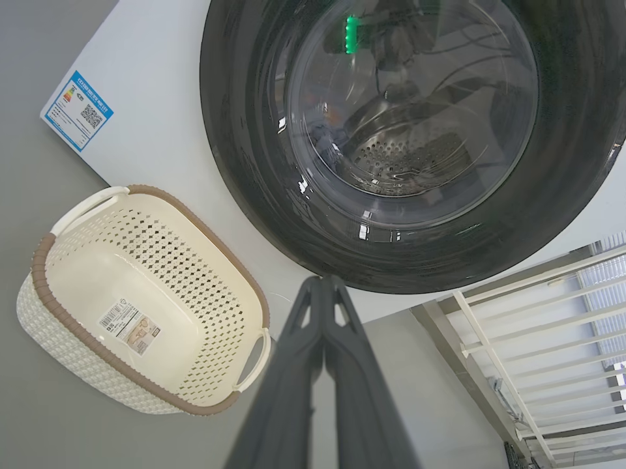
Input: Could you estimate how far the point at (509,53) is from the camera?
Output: around 303 mm
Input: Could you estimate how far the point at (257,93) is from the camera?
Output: around 348 mm
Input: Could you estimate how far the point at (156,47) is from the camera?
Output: around 360 mm
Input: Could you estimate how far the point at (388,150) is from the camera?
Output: around 402 mm
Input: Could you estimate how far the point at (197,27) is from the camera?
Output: around 337 mm
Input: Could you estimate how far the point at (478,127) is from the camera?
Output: around 354 mm
